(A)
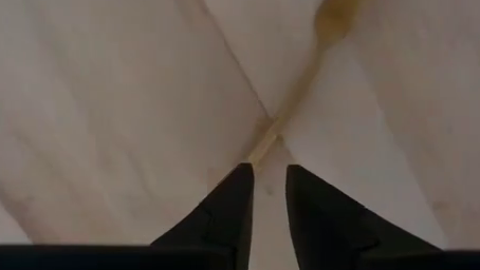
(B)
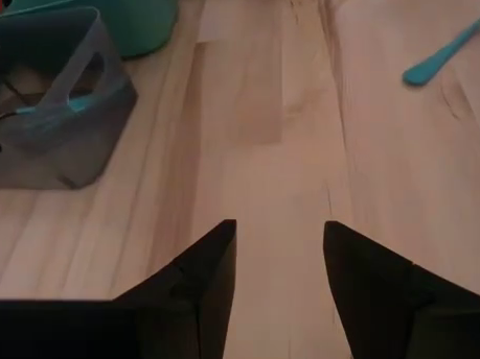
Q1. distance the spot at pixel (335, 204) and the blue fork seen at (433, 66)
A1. 151 mm

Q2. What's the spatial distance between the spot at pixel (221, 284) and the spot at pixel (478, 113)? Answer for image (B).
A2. 244 mm

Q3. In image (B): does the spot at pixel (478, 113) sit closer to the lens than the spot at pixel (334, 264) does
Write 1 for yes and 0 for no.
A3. 0

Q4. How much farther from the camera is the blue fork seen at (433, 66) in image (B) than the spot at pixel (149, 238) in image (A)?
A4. 89 mm

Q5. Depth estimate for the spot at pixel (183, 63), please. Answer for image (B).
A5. 351 mm

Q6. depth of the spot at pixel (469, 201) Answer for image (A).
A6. 168 mm

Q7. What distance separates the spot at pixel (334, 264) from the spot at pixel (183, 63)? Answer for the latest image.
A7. 306 mm

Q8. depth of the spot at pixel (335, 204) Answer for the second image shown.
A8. 222 mm

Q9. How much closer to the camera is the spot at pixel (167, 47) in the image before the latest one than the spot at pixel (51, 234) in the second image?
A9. 114 mm

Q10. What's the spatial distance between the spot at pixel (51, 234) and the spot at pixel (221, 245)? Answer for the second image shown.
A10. 234 mm

